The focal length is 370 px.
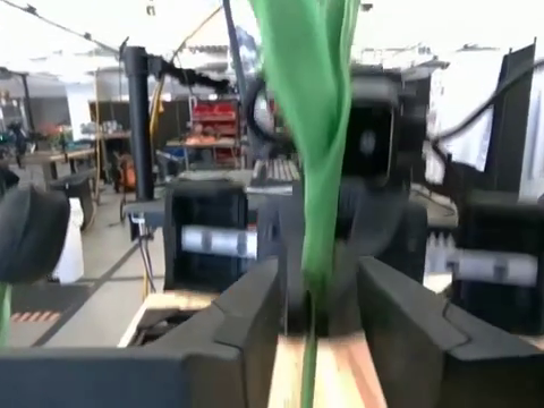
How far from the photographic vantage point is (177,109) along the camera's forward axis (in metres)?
5.720

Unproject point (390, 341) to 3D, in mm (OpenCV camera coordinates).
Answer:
(26, 30, 78)

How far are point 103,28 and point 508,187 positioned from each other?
465.5 centimetres

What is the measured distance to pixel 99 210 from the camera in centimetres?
450.9

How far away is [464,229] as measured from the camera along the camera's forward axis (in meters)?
0.159

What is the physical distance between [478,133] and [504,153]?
392 millimetres

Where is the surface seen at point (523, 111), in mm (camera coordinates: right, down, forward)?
(2126, -782, 2999)

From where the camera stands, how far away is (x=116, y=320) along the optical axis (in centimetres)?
218.4

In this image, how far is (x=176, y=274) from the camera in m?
0.199

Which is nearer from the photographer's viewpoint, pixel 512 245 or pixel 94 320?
pixel 512 245

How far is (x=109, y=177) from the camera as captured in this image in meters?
4.921

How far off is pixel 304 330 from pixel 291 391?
42.9 centimetres

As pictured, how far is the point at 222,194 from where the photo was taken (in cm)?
18.5

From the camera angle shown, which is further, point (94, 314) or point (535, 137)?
point (535, 137)

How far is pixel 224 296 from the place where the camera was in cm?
7.8

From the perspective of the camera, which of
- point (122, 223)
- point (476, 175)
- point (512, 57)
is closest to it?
point (512, 57)

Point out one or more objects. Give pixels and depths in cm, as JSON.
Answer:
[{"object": "green stem", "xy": [315, 226], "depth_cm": 10.6}]

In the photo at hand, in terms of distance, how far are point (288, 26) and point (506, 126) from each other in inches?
149.94
